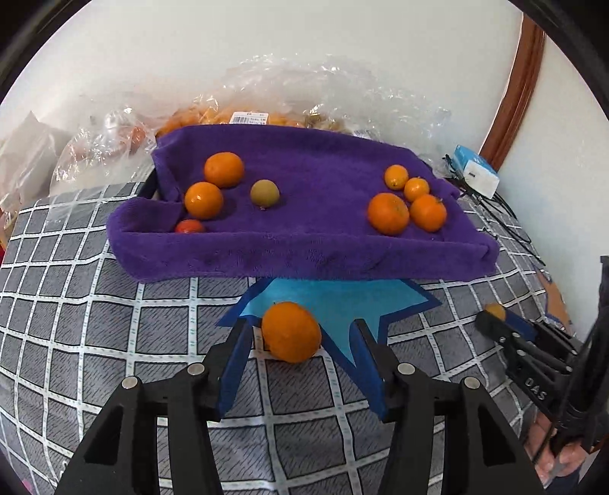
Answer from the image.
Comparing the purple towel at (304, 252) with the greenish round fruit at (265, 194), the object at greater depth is the greenish round fruit.
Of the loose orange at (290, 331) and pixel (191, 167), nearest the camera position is the loose orange at (290, 331).
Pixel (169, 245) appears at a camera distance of 124 millimeters.
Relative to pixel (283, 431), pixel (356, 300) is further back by 64 millimeters.
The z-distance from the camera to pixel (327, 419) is 109 millimeters.
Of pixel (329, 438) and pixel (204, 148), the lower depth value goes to pixel (329, 438).
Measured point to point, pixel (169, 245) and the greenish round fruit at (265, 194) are 95 millimeters apart.
